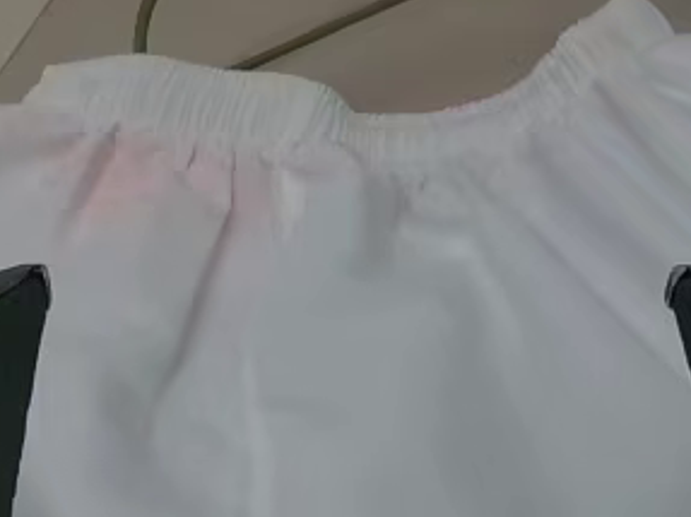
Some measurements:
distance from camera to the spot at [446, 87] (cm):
35.4
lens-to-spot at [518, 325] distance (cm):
25.9
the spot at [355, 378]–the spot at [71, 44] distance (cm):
25.8
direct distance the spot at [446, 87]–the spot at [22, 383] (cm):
27.9
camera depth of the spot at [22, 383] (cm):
9.5
